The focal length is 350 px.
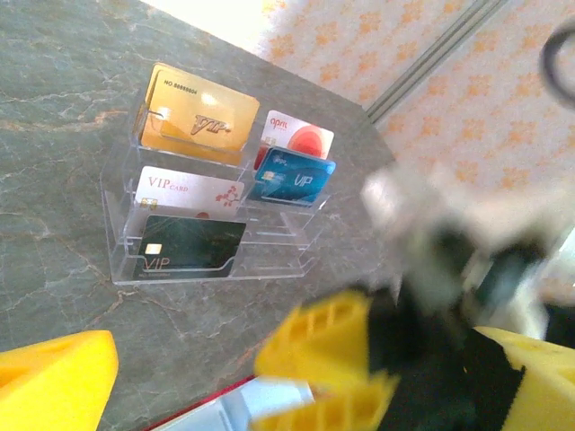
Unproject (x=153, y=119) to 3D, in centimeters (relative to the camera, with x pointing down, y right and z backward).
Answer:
(-6.8, -9.1, -24.8)

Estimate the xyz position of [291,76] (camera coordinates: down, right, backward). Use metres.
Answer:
(-0.286, 0.017, -0.720)

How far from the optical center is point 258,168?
1.019ft

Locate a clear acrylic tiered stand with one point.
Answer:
[270, 266]

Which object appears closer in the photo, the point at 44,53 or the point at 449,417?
the point at 449,417

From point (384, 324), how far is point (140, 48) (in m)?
0.448

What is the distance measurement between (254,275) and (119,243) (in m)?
0.131

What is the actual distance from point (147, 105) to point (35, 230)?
11.6 centimetres

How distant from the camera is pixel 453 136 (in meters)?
0.788

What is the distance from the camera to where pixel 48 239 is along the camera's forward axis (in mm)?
244

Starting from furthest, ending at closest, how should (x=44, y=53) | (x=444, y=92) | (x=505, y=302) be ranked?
(x=444, y=92) > (x=44, y=53) > (x=505, y=302)

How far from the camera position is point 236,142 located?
11.66 inches

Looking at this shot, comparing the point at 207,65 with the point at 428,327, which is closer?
the point at 428,327

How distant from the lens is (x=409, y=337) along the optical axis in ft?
0.541

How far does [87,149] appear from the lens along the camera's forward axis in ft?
1.007

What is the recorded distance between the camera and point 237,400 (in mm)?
253

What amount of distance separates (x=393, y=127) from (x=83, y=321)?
2.773 feet

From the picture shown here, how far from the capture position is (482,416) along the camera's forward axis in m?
0.085

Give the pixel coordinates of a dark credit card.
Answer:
(190, 245)
